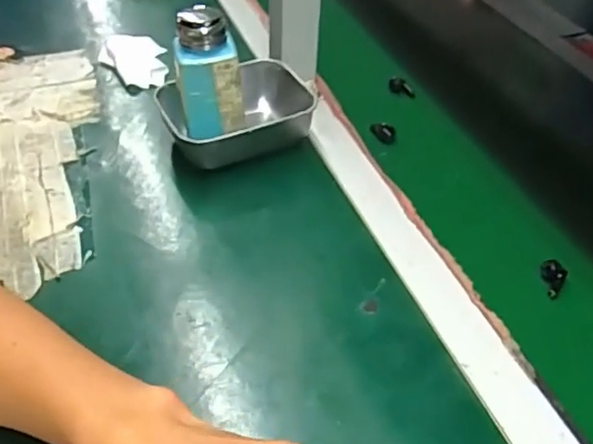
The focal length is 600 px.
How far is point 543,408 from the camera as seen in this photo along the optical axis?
382 mm

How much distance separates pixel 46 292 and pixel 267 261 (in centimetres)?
16.8

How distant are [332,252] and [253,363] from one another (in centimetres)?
11.5

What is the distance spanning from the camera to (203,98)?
0.507m

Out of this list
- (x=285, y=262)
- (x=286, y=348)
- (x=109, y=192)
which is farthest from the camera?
(x=109, y=192)

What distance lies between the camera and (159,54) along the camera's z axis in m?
0.695

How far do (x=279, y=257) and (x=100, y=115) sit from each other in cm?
26.5

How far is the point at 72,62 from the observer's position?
683mm

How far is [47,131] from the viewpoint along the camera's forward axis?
58.5 centimetres

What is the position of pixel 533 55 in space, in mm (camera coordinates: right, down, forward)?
(682, -480, 1719)

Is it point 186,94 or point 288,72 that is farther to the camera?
point 288,72

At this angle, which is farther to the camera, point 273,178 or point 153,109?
point 153,109

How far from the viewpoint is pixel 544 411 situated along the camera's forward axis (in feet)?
1.247

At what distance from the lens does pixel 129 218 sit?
1.664ft

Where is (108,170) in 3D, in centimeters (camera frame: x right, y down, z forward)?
(-17.3, -4.8, 55.0)

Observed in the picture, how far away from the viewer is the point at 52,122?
23.47 inches

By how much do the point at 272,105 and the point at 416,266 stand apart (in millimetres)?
244

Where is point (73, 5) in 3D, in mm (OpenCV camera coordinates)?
(-315, -305, 842)

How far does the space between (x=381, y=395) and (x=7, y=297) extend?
0.241m

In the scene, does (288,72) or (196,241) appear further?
(288,72)

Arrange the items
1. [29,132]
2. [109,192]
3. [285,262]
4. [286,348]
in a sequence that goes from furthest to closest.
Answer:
[29,132], [109,192], [285,262], [286,348]

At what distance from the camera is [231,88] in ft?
1.664

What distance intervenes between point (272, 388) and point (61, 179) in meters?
0.281
